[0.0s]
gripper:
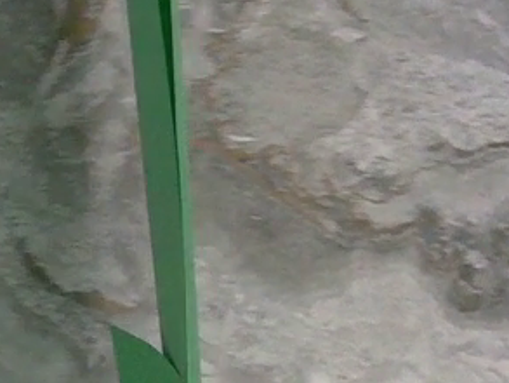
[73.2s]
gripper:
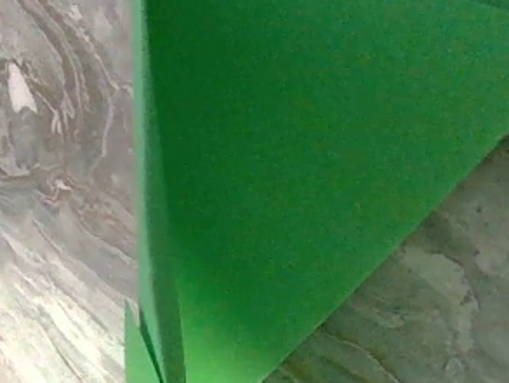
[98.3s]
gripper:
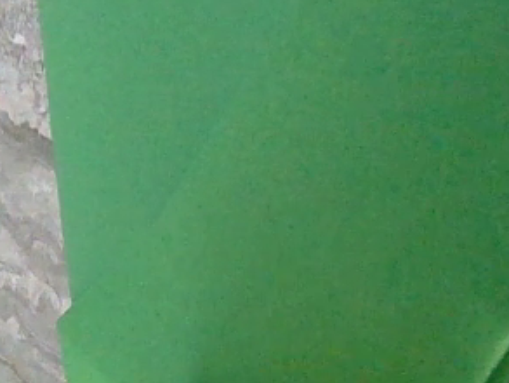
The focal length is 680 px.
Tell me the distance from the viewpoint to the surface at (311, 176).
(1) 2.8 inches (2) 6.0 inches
1
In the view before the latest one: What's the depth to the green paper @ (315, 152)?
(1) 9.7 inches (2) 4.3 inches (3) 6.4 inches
2
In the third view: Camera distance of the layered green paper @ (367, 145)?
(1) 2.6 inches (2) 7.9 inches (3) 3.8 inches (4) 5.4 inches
1
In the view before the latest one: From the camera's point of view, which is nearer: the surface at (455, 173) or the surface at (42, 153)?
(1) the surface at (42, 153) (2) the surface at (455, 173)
2
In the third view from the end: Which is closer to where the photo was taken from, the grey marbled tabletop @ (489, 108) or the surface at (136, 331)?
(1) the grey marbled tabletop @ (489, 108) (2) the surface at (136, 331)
2
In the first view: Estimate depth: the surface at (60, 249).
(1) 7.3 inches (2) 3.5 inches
1
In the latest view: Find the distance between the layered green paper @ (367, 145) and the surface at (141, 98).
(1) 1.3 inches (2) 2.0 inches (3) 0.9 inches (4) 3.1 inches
1
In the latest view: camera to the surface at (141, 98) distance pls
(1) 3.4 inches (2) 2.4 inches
1
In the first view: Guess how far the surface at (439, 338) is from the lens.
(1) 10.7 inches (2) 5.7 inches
1
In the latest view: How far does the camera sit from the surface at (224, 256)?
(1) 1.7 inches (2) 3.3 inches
2
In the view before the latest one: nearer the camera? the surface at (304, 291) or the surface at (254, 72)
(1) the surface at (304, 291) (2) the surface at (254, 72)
2
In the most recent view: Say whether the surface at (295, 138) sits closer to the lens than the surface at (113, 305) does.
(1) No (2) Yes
2
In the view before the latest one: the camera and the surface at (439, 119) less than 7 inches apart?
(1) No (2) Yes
2
